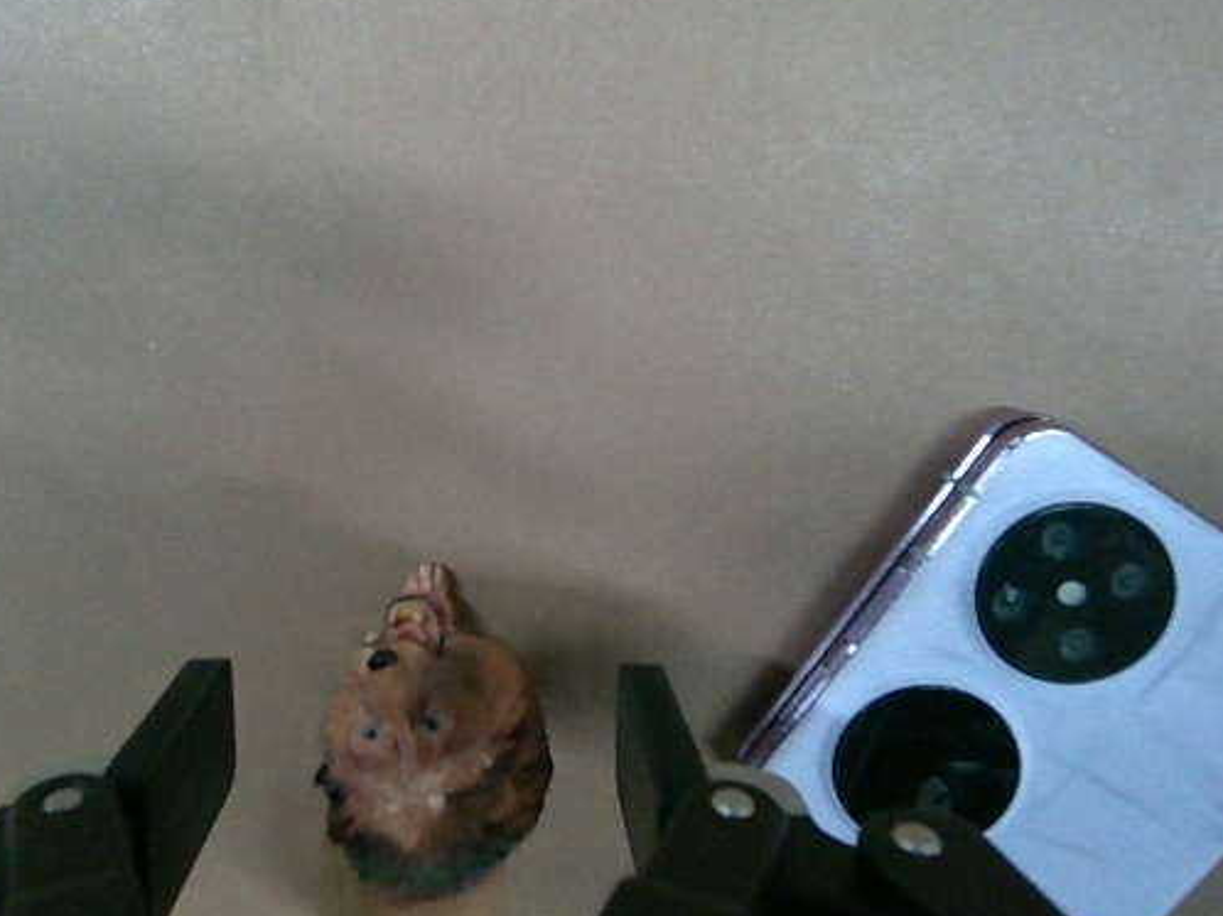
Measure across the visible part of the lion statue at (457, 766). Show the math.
Physical size ≈ 3.2 cm
Edges: (320, 761), (551, 771)
Size in the image = √((551 - 320)² + (771 - 761)²) = 231 px
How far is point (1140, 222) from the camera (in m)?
0.164
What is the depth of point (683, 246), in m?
0.174
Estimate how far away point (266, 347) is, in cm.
18.6
